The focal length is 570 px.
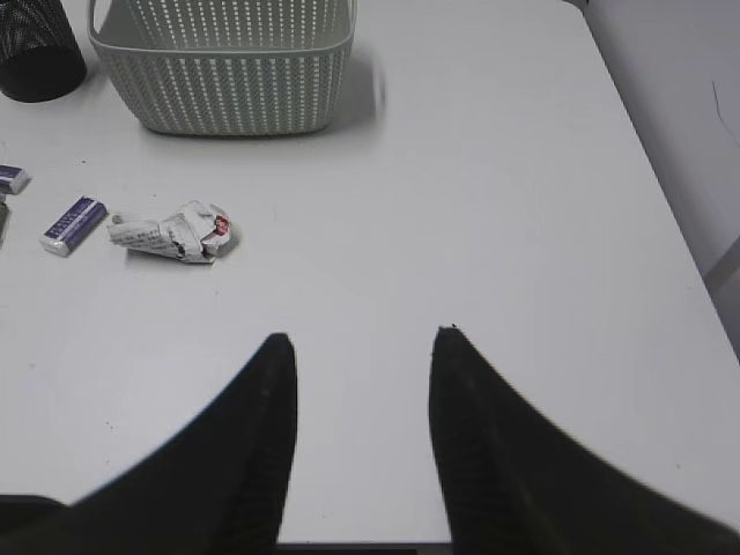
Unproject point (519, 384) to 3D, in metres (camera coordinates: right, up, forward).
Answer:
(0.096, -0.084, 0.370)

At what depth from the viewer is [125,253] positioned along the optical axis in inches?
16.54

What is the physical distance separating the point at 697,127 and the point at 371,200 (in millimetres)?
299

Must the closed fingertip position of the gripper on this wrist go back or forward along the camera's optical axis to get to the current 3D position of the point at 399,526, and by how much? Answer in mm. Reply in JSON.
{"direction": "forward", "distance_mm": 195}

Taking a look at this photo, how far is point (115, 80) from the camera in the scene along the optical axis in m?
0.452

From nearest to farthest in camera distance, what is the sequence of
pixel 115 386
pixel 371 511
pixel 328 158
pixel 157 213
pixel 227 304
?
pixel 371 511 → pixel 115 386 → pixel 227 304 → pixel 157 213 → pixel 328 158

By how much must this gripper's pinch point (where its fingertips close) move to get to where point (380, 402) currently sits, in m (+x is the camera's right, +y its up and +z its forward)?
(0.007, -0.067, 0.237)

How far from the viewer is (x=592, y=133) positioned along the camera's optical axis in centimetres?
52.4

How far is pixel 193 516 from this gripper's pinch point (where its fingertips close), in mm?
63

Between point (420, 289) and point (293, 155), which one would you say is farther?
point (293, 155)

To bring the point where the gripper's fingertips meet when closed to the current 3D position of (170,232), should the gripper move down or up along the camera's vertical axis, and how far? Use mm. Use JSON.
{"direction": "up", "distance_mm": 41}

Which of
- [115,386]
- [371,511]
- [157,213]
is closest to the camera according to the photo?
[371,511]

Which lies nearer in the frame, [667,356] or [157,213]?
[667,356]

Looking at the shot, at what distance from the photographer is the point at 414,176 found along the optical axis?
0.483 metres

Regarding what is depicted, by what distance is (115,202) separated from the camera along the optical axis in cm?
45.0

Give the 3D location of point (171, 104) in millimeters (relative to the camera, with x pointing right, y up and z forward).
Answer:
(-162, 122, 462)

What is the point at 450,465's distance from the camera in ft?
0.336

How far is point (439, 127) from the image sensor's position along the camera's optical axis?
0.521m

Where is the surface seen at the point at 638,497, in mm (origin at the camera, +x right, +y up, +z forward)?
(30, -28, 65)

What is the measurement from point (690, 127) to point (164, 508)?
22.14 inches

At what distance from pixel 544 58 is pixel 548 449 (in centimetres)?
58.6

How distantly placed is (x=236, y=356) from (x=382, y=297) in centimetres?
10.8

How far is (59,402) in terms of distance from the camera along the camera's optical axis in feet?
1.149

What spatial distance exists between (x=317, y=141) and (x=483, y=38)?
0.781ft

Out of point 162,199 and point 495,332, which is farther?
point 162,199

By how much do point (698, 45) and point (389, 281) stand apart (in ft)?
1.219

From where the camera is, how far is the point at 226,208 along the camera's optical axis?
17.77 inches
